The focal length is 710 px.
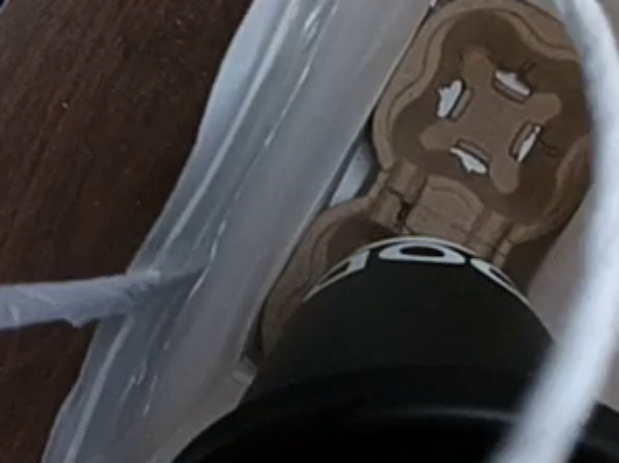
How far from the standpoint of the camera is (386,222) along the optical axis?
0.271m

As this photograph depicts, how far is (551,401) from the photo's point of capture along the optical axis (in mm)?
76

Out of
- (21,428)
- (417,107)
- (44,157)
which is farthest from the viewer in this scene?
(21,428)

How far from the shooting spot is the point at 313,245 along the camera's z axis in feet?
0.919

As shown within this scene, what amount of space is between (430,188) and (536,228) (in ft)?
0.150

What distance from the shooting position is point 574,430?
0.075 m

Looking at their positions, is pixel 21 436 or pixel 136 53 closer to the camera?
pixel 136 53

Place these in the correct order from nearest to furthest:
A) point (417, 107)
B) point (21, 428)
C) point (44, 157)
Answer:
point (417, 107)
point (44, 157)
point (21, 428)

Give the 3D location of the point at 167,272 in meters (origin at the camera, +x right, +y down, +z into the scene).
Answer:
(-0.056, 0.016, 0.276)

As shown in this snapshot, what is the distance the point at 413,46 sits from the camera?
261mm

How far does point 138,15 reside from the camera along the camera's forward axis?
29.5 cm

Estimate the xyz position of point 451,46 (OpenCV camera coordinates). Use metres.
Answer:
(0.052, -0.070, 0.258)

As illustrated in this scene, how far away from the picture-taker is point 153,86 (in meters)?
0.309

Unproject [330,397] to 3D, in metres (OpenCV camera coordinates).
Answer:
(0.002, 0.019, 0.078)

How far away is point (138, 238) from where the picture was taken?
32.9cm

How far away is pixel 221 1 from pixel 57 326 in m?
0.168

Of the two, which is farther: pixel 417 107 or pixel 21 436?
pixel 21 436

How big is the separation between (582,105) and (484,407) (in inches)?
8.47

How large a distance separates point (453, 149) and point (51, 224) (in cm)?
17.8

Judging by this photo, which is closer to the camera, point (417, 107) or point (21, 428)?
point (417, 107)

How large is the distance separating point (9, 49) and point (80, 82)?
0.115ft

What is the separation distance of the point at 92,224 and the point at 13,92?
0.231 ft

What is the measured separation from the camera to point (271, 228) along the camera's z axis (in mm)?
278
